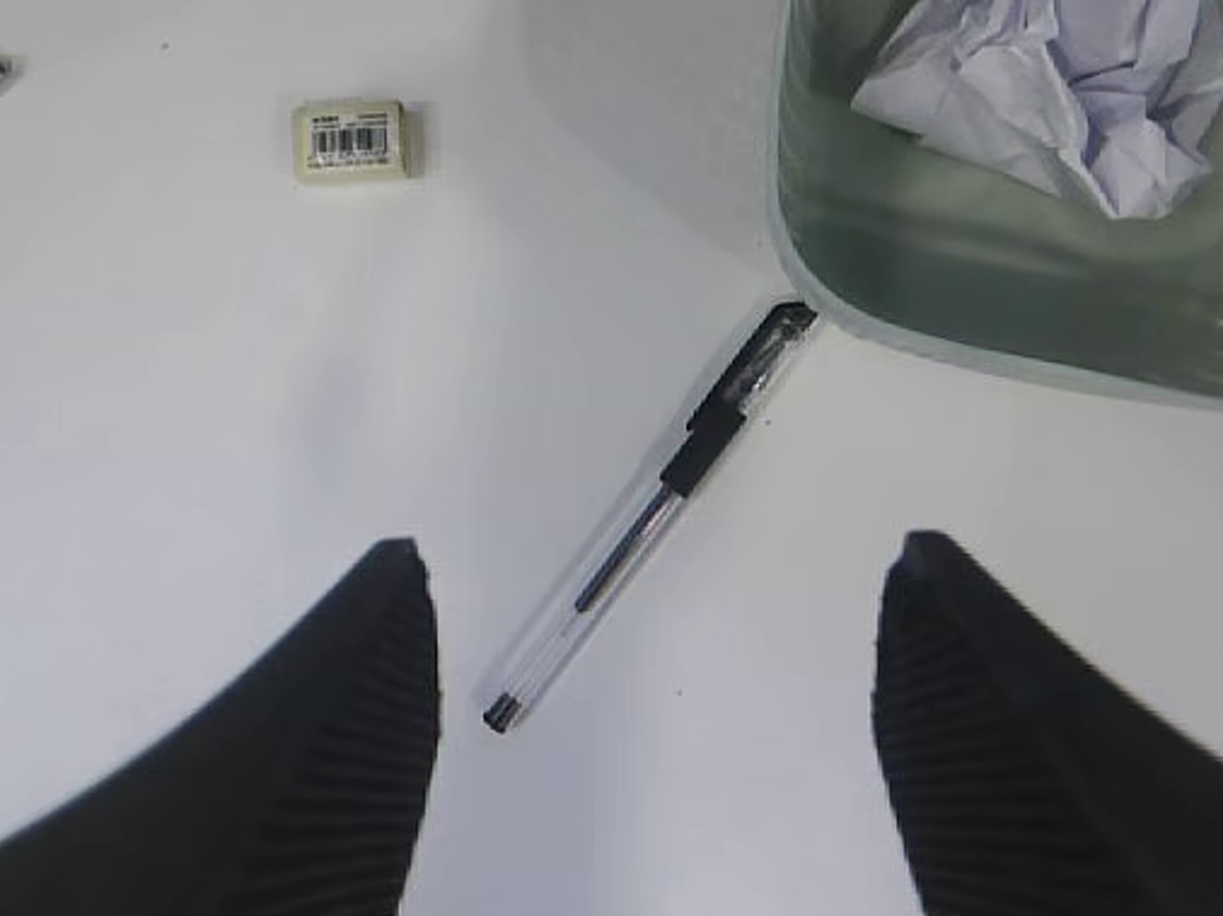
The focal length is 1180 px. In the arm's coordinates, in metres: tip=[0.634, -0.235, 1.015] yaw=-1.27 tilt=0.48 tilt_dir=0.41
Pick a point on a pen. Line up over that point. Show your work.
Pen: at (716, 426)
Where the gripper would land: (678, 446)
Error right in the image ≈ 0.011 m
Error up in the image ≈ 0.006 m
Image right, in the arm's axes = (cos(yaw), sin(yaw)) = (cos(-1.27), sin(-1.27)) = (0.296, -0.955)
Image up, in the arm's axes = (-sin(yaw), cos(yaw)) = (0.955, 0.296)
Move = error right × image right + error up × image up = 0.011 × (0.296, -0.955) + 0.006 × (0.955, 0.296) = (0.009, -0.009) m
Target = tip + move = (0.634, -0.235) + (0.009, -0.009) = (0.643, -0.244) m
Distance to move = √(0.009² + (-0.009)²) = 0.013 m
Lined up to begin with (within 0.02 m)? 0.013 < 0.02, so yes
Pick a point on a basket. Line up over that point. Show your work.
Basket: at (1018, 308)
Where the gripper would land: (678, 446)
Error right in the image ≈ 0.100 m
Error up in the image ≈ 0.040 m
Image right, in the arm's axes = (cos(yaw), sin(yaw)) = (cos(-1.27), sin(-1.27)) = (0.296, -0.955)
Image up, in the arm's axes = (-sin(yaw), cos(yaw)) = (0.955, 0.296)
Move = error right × image right + error up × image up = 0.100 × (0.296, -0.955) + 0.040 × (0.955, 0.296) = (0.068, -0.084) m
Target = tip + move = (0.634, -0.235) + (0.068, -0.084) = (0.702, -0.319) m
Distance to move = √(0.068² + (-0.084)²) = 0.108 m
Lined up to begin with (within 0.02 m)? 0.108 ≥ 0.02, so no
